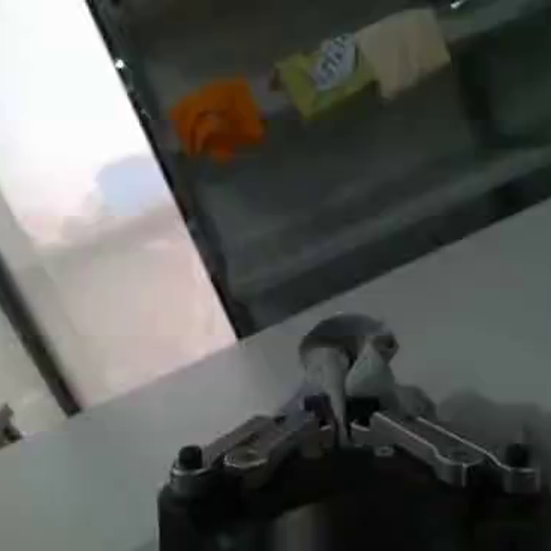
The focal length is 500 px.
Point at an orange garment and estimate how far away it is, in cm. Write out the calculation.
Location: (214, 116)
Opposite edges: (180, 137), (256, 106)
Size in the image = sqrt((256 - 180)^2 + (137 - 106)^2) = 82 px
True size ≈ 17.6 cm
Distance from the camera = focal length * true size / size in the image = 500 * 17.6 / 82 = 107.3 cm
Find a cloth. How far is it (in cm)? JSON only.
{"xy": [402, 42], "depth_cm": 110.1}
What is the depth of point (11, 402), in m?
1.743
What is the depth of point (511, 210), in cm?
157.9
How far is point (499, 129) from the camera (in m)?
1.475
